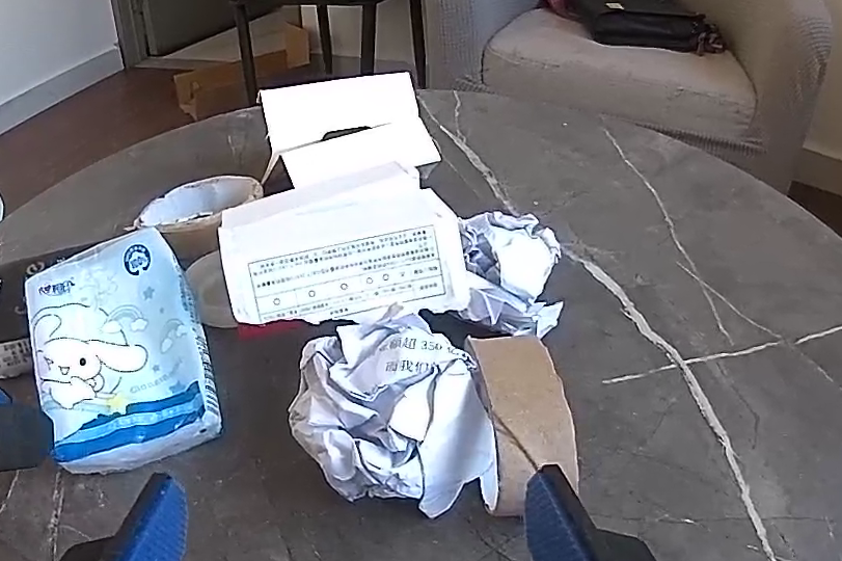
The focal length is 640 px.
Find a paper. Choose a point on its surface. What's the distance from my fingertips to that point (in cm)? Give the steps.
Where the fingertips would meet: at (359, 485), depth: about 12.9 cm
Paper: at (392, 418), depth: about 15.8 cm
Forward = object depth - fingertip depth = 15.8 - 12.9 = 2.9 cm
Right of the fingertips: about 0.9 cm
Down from the fingertips: about -0.9 cm
Distance = sqrt(forward^2 + right^2 + down^2) = sqrt(2.9^2 + 0.9^2 + (-0.9)^2) = 3.2 cm
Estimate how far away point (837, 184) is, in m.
1.302
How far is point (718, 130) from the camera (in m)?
0.886
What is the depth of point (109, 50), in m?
2.228
